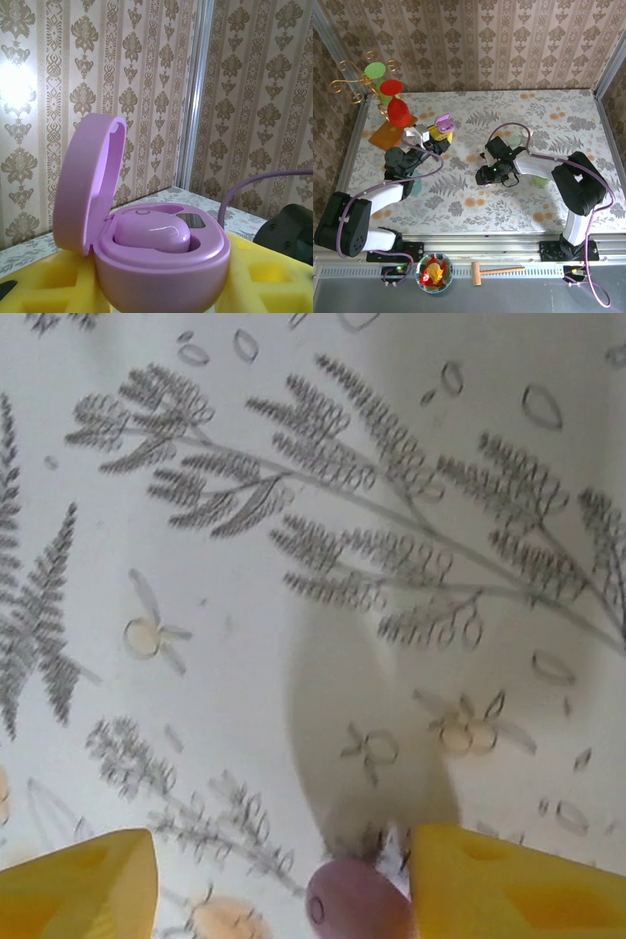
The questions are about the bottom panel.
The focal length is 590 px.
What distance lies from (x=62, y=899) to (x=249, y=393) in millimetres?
80

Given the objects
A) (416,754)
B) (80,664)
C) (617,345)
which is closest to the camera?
(617,345)

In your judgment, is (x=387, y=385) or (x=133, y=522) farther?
(x=133, y=522)

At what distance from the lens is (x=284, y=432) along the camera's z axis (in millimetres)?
97

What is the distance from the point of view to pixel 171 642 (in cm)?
11.5

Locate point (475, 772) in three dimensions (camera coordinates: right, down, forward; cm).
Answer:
(2.6, 2.4, 9.6)

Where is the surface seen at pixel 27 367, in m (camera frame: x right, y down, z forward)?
(-0.058, -0.052, 0.115)

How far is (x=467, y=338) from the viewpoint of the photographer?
8.4cm

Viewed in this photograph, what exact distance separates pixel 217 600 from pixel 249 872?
0.056 meters

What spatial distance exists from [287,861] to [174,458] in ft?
0.262

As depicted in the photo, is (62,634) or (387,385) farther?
(62,634)

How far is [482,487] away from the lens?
3.44 inches

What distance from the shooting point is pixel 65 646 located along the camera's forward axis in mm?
126

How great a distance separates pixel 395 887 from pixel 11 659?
3.88 inches

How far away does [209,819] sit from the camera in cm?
12.0

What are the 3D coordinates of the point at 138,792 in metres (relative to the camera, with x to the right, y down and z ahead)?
(-0.039, 0.037, 0.126)

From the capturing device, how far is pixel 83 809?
134 millimetres

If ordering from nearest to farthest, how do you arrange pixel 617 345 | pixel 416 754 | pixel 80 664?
1. pixel 617 345
2. pixel 416 754
3. pixel 80 664

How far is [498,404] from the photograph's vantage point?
84 mm

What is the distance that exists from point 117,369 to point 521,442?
0.073m

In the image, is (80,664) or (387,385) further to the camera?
(80,664)

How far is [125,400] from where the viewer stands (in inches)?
4.25
